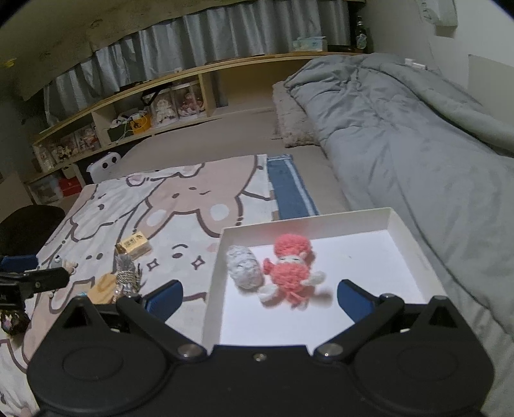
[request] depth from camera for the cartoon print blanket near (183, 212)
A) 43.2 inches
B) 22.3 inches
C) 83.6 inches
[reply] B) 22.3 inches
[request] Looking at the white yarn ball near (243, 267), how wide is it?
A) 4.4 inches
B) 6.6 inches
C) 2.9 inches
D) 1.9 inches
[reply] D) 1.9 inches
